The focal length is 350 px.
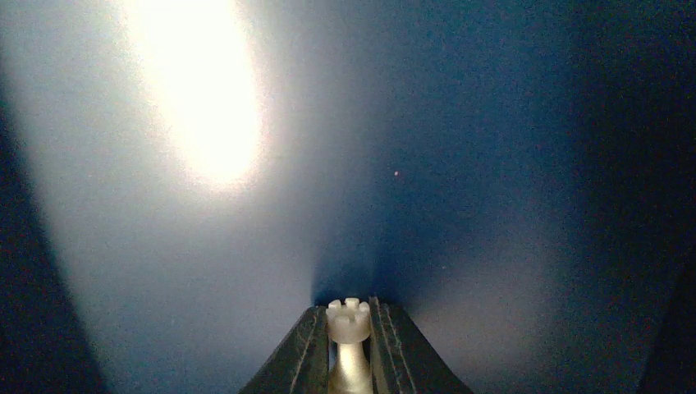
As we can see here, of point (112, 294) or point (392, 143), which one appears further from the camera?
point (112, 294)

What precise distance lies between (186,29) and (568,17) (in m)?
0.07

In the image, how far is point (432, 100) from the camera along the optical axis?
71 mm

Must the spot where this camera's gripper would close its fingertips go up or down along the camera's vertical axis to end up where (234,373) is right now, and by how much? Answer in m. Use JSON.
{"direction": "down", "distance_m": 0.019}

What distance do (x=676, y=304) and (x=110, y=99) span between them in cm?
14.0

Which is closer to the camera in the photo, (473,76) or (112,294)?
(473,76)

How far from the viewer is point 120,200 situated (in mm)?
87

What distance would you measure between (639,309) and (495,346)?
3.5 centimetres

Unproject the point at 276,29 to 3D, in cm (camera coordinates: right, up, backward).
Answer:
(-1.5, 3.4, -6.9)

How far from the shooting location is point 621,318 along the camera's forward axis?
86 millimetres

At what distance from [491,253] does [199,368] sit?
0.09 meters

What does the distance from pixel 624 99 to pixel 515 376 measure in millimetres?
74

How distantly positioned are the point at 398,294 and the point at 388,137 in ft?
0.13

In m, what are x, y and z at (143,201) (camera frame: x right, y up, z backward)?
(-0.051, 0.000, -0.087)

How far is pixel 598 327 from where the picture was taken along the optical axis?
0.09 m

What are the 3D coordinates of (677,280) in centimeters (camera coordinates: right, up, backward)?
(7.6, -1.9, -8.1)

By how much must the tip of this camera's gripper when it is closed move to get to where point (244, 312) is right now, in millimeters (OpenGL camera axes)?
(-31, 3, -2)

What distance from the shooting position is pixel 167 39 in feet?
0.24

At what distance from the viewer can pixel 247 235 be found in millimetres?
88

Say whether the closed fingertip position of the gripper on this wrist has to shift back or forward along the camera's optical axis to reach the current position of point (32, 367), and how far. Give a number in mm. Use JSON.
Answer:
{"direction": "forward", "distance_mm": 18}

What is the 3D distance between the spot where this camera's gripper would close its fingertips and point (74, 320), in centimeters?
8.5

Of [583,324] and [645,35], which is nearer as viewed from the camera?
[645,35]

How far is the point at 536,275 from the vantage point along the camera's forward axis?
84 mm

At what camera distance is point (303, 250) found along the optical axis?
0.288ft

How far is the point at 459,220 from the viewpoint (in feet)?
0.26
